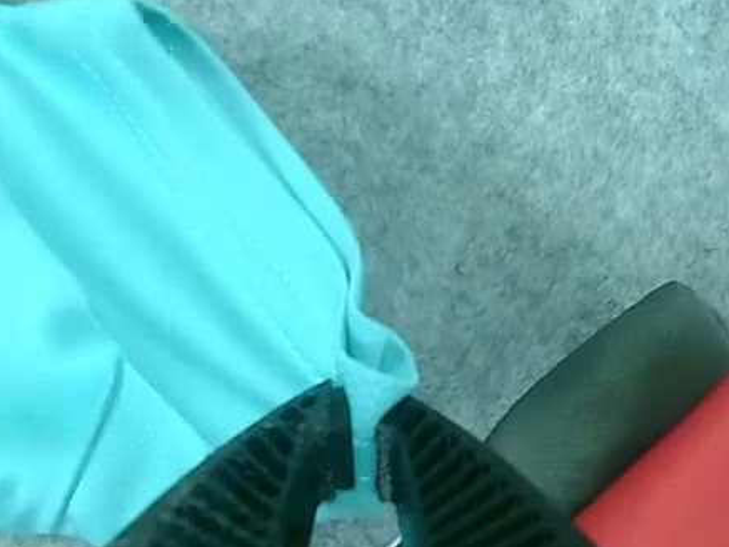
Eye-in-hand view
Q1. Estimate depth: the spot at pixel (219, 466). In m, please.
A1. Looks like 0.107 m.

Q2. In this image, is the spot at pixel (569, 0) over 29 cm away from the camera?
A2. no

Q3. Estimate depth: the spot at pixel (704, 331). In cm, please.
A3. Looks like 18.9 cm.

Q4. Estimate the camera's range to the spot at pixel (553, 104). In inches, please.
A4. It's 8.7 in away.

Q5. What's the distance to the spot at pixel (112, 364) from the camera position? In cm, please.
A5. I'd say 18.8 cm.

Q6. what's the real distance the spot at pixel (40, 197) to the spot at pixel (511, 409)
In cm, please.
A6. Estimated: 13.3 cm.

